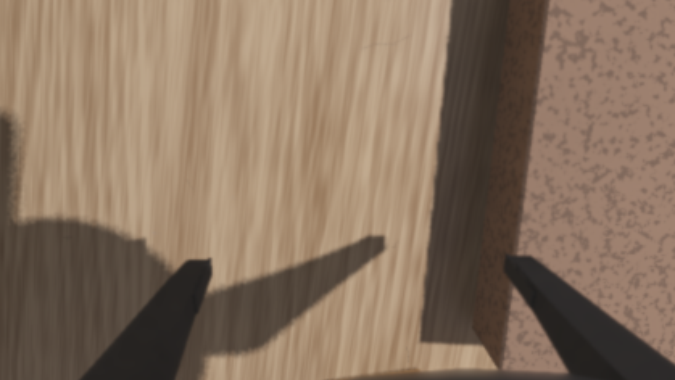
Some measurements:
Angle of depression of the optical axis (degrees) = 75 degrees
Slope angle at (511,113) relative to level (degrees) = 90 degrees
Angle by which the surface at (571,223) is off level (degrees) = 0 degrees
